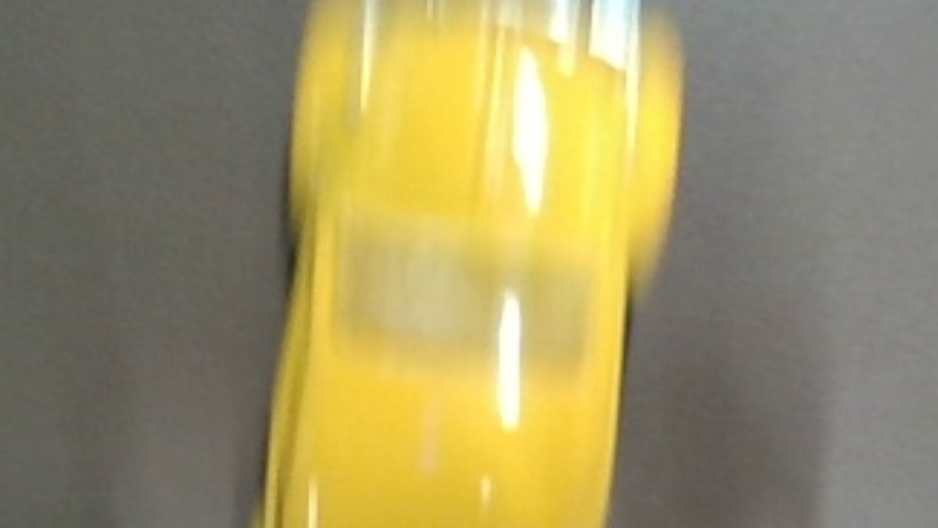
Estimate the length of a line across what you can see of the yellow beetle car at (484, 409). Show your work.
Physical size ≈ 4.0 cm
Edge pixels: (274, 386), (619, 424)
Size in the image = √((619 - 274)² + (424 - 386)²) = 347 px
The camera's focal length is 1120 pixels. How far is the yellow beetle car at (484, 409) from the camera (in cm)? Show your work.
Depth = focal length × physical size / size in the image = 1120 × 4.0 / 347 = 12.9 cm
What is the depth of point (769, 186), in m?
0.155
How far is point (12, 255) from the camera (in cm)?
14.8
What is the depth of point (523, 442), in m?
0.120
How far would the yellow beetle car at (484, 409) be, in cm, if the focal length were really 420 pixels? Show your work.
Depth = focal length × physical size / size in the image = 420 × 4.0 / 347 = 4.8 cm
